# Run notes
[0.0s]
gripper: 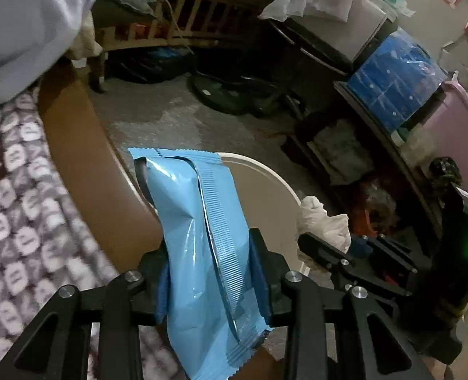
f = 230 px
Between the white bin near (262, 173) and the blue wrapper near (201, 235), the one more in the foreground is the blue wrapper.
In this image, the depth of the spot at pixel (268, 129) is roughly 44.2 in.
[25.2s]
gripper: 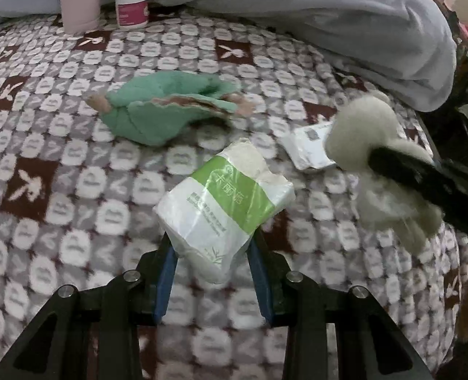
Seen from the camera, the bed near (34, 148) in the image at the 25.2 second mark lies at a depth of 5.6 in.
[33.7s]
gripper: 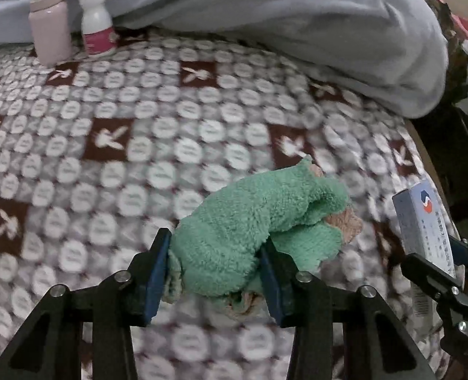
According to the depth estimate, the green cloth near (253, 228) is 3.9 in from the camera.
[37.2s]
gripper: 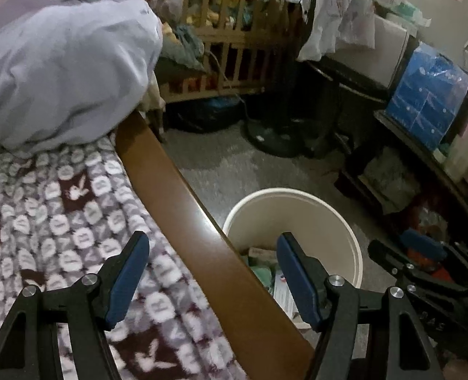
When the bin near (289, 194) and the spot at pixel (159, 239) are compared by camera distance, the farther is the bin near (289, 194).
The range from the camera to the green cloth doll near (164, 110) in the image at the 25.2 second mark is 5.9 in.
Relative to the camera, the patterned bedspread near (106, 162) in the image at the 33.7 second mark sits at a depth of 7.4 in.
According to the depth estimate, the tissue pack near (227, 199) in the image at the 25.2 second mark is 4.4 in from the camera.
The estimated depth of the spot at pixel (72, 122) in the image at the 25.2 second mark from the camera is 6.6 in.
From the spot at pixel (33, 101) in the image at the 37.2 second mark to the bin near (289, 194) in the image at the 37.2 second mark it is 18.3 in.
